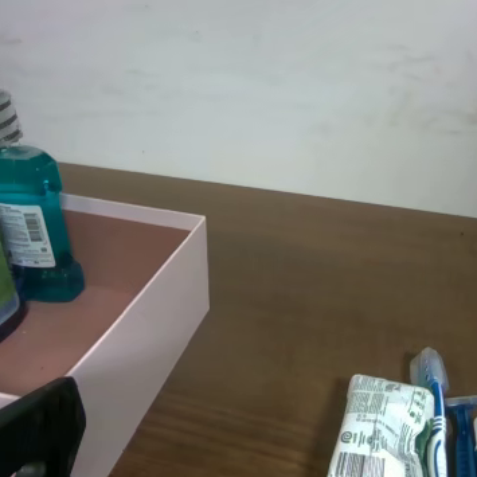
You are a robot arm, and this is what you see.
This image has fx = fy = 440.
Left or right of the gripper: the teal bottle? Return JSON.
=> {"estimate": "left"}
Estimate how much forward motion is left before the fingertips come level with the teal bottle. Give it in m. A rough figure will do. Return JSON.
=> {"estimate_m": 0.23}
